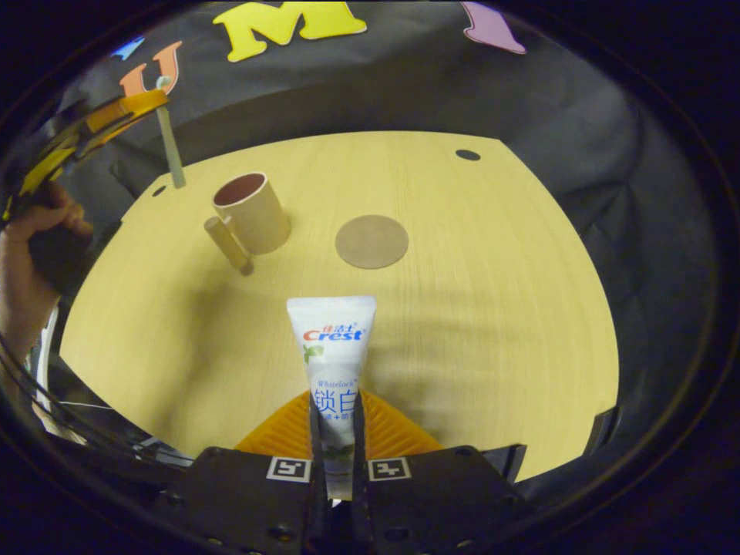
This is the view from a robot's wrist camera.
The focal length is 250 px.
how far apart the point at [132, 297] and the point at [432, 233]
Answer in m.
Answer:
0.490
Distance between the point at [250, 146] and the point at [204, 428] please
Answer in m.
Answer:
0.705
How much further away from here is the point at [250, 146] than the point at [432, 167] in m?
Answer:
0.133
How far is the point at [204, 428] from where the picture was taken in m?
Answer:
0.168
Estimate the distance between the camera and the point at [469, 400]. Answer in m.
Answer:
0.188
